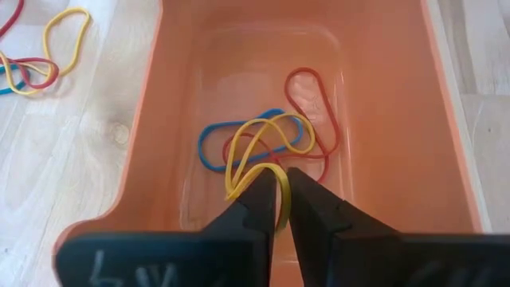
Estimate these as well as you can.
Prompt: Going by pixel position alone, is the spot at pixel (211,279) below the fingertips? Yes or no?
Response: yes

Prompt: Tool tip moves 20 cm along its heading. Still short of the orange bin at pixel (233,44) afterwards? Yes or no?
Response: no

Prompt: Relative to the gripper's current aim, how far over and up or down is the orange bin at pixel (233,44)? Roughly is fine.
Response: left: 3 cm; up: 6 cm

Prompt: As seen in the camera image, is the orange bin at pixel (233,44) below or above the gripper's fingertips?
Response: above

